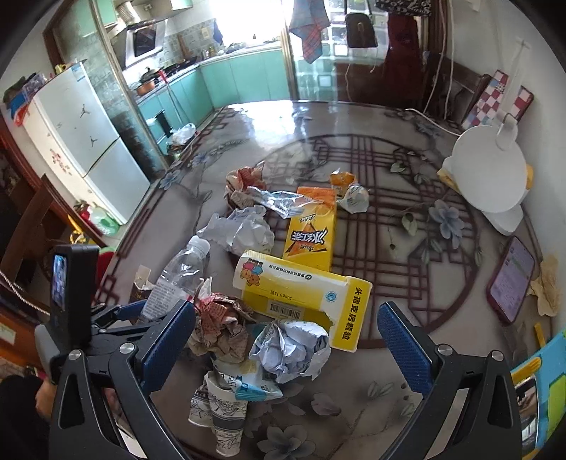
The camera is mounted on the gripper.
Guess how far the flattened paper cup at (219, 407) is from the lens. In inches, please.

6.5

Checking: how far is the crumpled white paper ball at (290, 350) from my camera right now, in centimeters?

17.9

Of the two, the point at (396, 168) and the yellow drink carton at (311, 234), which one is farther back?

point at (396, 168)

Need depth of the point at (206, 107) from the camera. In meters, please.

2.386

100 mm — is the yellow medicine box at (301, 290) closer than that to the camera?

No.

